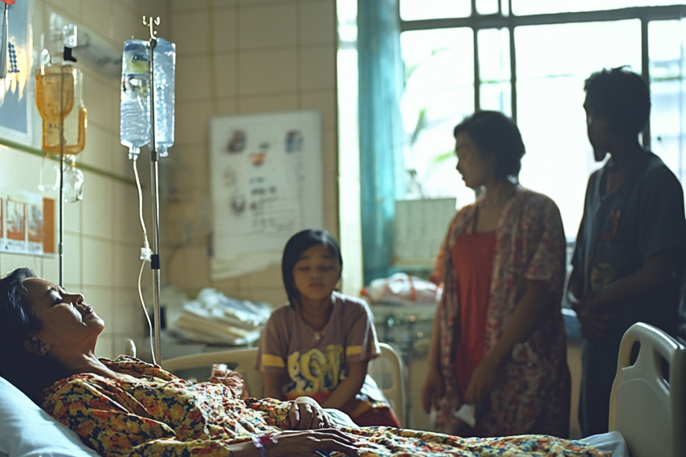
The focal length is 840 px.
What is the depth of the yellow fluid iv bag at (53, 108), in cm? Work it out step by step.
Opposite edges: (55, 63), (67, 155)
True size ≈ 30.5 cm
Apparent size = √((67 - 55)² + (155 - 63)²) = 93 px
Depth = focal length · true size / apparent size = 840 · 30.5 / 93 = 275.5 cm
